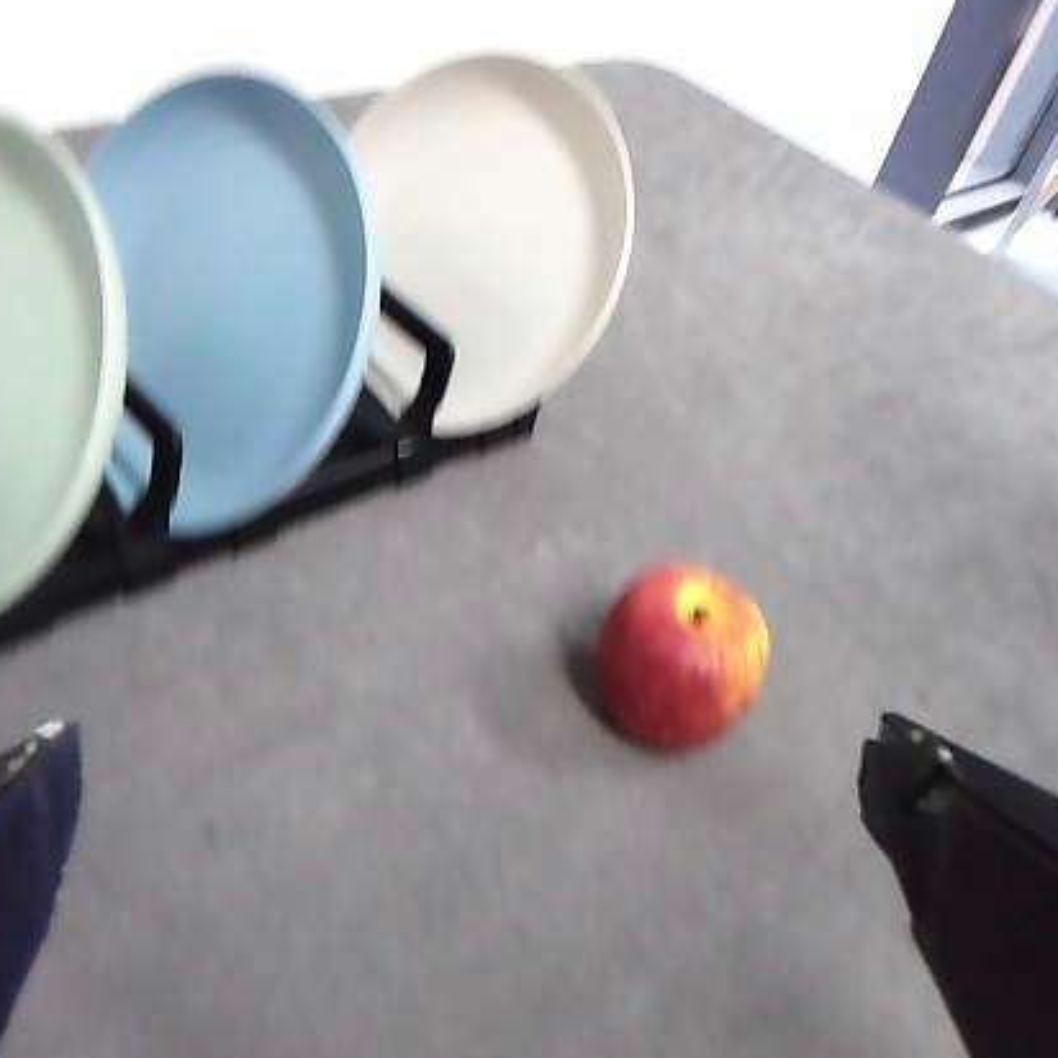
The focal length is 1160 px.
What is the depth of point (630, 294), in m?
0.793
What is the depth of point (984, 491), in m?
0.711
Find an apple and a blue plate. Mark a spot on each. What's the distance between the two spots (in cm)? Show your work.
Apple: at (684, 635), depth ≈ 48.1 cm
Blue plate: at (229, 186), depth ≈ 52.4 cm
Gap in the image plane ≈ 27.9 cm
Depth gap = 52.4 - 48.1 = 4.3 cm
Distance = sqrt(gap in the image plane^2 + depth gap^2) = sqrt(27.9^2 + 4.3^2) = 28.2 cm
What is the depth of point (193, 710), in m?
0.475
